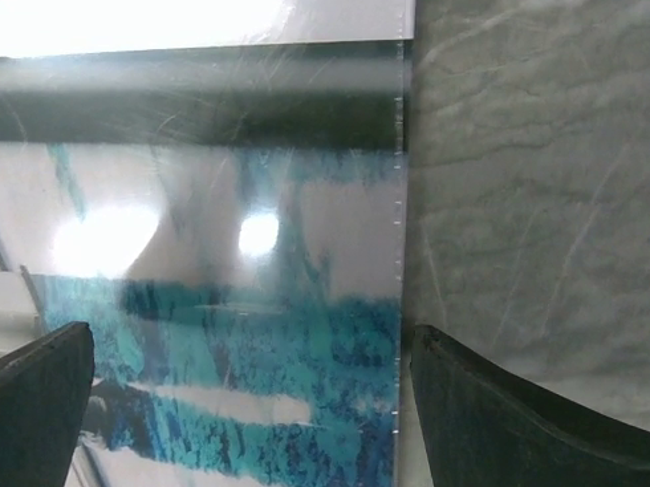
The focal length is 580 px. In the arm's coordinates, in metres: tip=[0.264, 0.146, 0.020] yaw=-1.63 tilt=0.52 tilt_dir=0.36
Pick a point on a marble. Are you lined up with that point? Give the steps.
Marble: pixel (614, 243)
Going straight down, the gripper lands at: (259, 318)
Offset right in the picture ≈ 0.085 m
Offset up in the picture ≈ 0.027 m
Picture right, in the arm's axes = (cos(yaw), sin(yaw)) = (cos(-1.63), sin(-1.63)) = (-0.059, -0.998)
Picture up, in the arm's axes = (-sin(yaw), cos(yaw)) = (0.998, -0.059)
Move = offset right * picture right + offset up * picture up = 0.085 * (-0.059, -0.998) + 0.027 * (0.998, -0.059) = (0.022, -0.086) m
Target = tip + move = (0.264, 0.146) + (0.022, -0.086) = (0.286, 0.060) m
Distance to move = sqrt(0.022^2 + (-0.086)^2) = 0.089 m
Lined up (within 0.02 m)? 0.089 >= 0.02, so no
